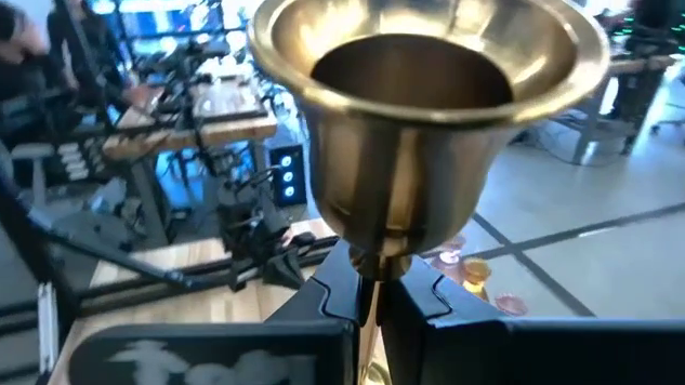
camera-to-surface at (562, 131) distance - 331 cm
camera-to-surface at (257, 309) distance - 74 cm
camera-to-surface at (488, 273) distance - 50 cm
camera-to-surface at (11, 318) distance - 71 cm
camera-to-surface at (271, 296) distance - 77 cm
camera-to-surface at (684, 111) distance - 347 cm
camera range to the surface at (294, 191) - 256 cm
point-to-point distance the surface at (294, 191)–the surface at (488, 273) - 214 cm
